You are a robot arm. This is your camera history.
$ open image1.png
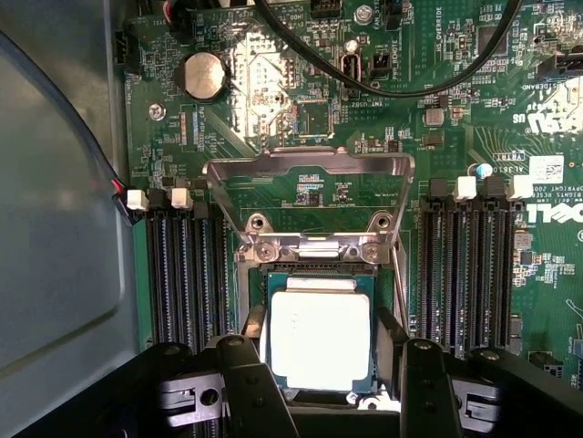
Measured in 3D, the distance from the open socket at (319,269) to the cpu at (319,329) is 2.5 centimeters.
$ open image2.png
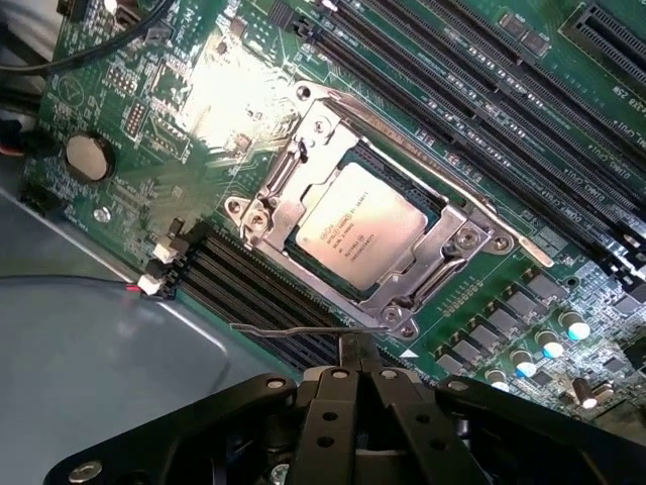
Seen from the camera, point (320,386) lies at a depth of 10.9 centimeters.
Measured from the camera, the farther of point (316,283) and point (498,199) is point (316,283).
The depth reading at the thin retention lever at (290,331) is 18.8 centimeters.
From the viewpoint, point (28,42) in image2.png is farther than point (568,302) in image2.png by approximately 2.4 centimeters.
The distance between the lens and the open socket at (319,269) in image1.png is 15.7 centimeters.
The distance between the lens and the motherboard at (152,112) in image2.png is 16.4 centimeters.
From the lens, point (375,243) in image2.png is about 15.7 centimeters away.
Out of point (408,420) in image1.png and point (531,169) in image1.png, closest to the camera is point (408,420) in image1.png.
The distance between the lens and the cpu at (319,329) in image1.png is 14.8 centimeters.
